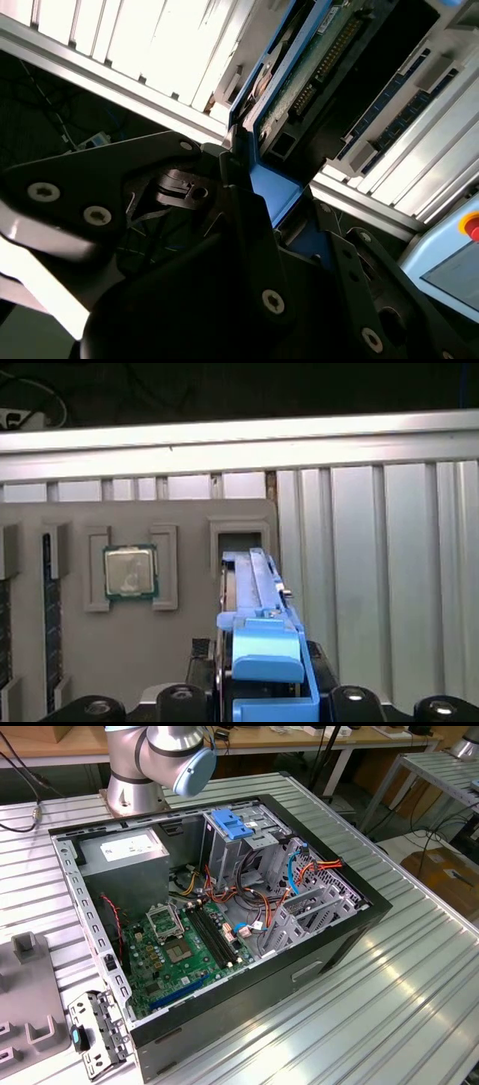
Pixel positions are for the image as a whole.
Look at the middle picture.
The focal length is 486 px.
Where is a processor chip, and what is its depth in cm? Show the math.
Position in the image: (130, 573)
Opposite edges: (129, 546), (131, 599)
Size in pixels = √((131 − 129)² + (599 − 546)²) = 53 px
Physical size ≈ 3.7 cm
Distance from the camera = focal length × physical size / size in pixels = 486 × 3.7 / 53 = 33.9 cm
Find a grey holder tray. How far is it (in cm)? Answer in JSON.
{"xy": [196, 602], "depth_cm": 34.6}
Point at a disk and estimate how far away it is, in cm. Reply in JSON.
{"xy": [263, 644], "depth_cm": 12.1}
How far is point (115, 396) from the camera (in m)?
1.19
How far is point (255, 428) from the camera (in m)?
0.36
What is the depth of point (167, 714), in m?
0.10
